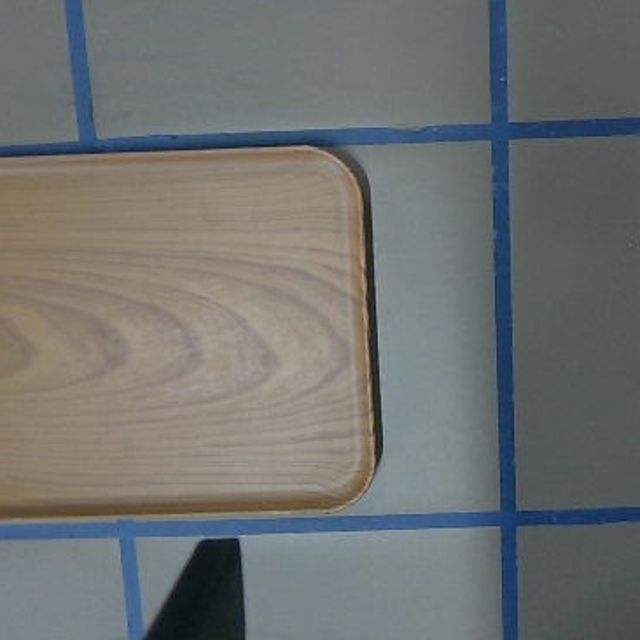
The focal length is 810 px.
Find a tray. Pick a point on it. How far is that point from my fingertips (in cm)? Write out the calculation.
Where the fingertips would meet: at (483, 555), depth ≈ 16.0 cm
Tray: at (121, 331), depth ≈ 49.5 cm
Forward = object depth - fingertip depth = 49.5 - 16.0 = 33.5 cm
Right of the fingertips ≈ -19.7 cm
Down from the fingertips ≈ -1.5 cm
Straight-line distance = sqrt(forward^2 + right^2 + down^2) = sqrt(33.5^2 + (-19.7)^2 + (-1.5)^2) = 38.9 cm
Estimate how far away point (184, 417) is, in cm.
50.2
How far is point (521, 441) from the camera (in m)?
0.50
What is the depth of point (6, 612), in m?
0.53
